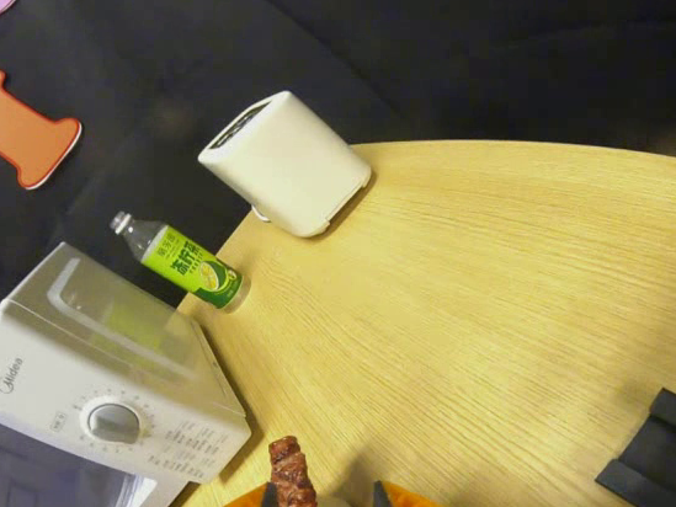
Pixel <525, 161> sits 297 mm from the camera.
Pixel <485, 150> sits 345 mm from the camera.
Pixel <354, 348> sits 295 mm from the camera.
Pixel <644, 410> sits 127 mm from the camera.
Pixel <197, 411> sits 250 mm from the camera.
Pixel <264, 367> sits 362 mm from the camera.
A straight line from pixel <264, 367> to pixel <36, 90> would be 728 mm long.
